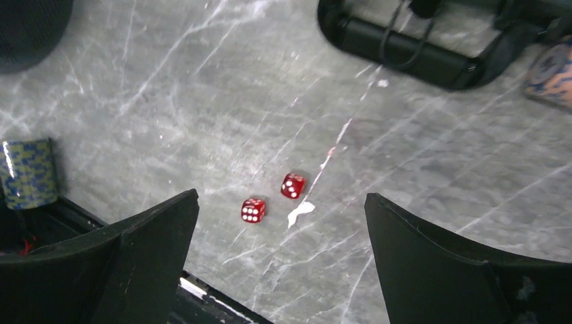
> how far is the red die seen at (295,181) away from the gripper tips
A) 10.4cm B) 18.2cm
A
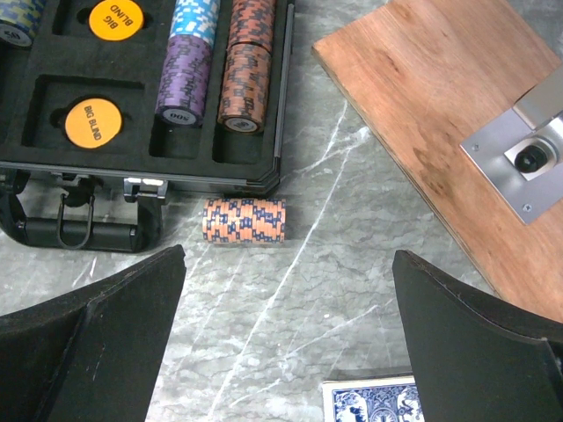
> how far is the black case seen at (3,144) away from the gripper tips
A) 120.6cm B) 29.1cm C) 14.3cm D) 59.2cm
B
